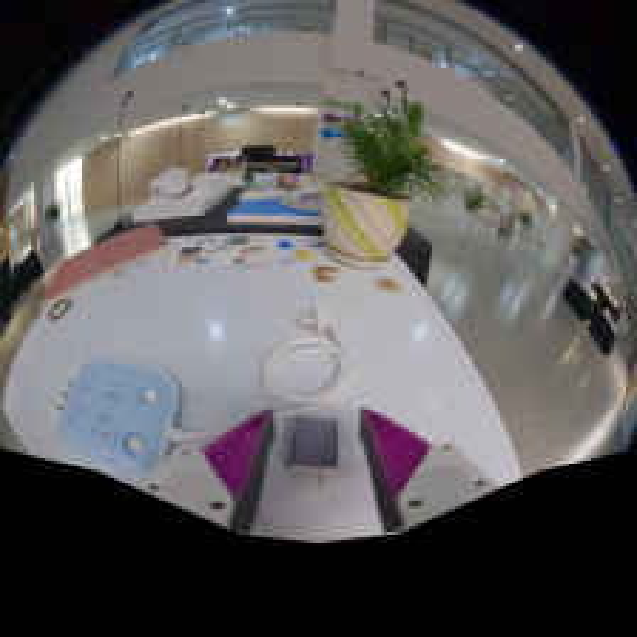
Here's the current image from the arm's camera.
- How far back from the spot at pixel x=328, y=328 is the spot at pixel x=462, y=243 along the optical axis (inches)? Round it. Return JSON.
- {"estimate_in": 133}
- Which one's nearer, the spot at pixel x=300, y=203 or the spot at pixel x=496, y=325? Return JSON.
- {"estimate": "spot at pixel x=300, y=203"}
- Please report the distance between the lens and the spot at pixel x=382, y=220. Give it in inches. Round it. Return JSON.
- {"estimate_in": 15}
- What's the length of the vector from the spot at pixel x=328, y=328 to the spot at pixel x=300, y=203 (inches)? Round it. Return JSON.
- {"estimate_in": 23}
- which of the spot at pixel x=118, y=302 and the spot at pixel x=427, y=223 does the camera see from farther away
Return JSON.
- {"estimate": "spot at pixel x=427, y=223"}
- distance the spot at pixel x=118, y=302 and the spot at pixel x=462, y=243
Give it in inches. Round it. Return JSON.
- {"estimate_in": 180}
